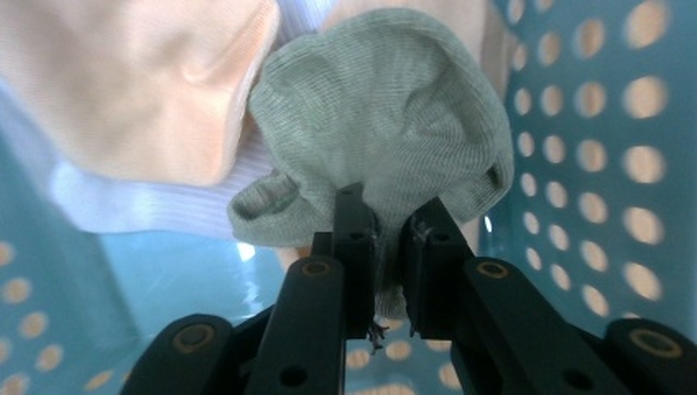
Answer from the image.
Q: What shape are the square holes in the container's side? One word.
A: Round
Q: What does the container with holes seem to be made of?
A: Blue plastic
Q: Where along the depth axis is the blue perforated basket @ (594, 165), counting from the camera in cm?
A: 9.3 cm
Q: What's the distance from my viewpoint to pixel (500, 270) in cm?
A: 7.2 cm
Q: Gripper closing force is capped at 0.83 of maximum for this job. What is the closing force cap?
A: 0.83 of maximum
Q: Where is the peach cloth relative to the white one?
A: The peach cloth is lying on top of the white one.
Q: Estimate how far from the lens pixel (35, 178) is. In cm, please.
A: 13.6 cm
